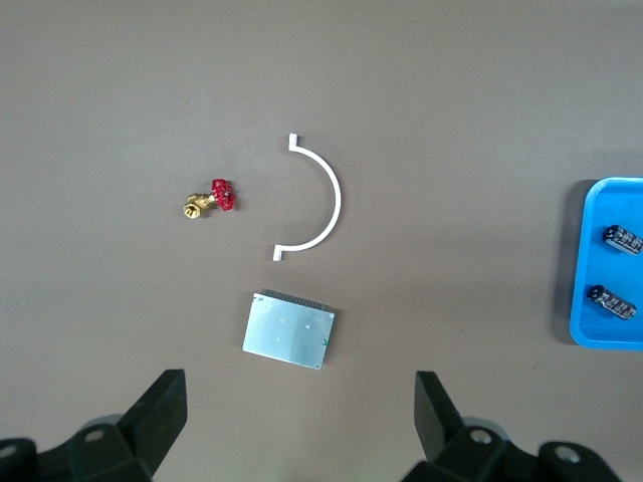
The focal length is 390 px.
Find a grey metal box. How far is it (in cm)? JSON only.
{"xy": [288, 326], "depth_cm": 61.4}
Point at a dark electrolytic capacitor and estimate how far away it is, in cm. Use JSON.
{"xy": [599, 293], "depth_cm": 59.2}
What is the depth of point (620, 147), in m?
0.584
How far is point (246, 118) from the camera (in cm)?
60.9
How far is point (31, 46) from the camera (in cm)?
61.0
